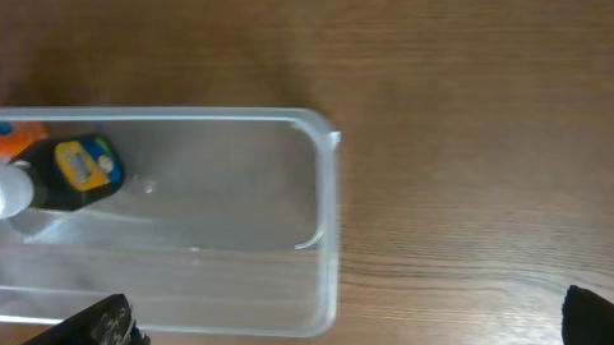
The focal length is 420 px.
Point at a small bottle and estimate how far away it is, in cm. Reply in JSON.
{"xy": [61, 174], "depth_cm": 27.0}
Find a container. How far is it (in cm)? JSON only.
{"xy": [209, 242], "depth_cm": 34.6}
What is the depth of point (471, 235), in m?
0.322
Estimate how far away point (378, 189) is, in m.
0.323
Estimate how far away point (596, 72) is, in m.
0.290
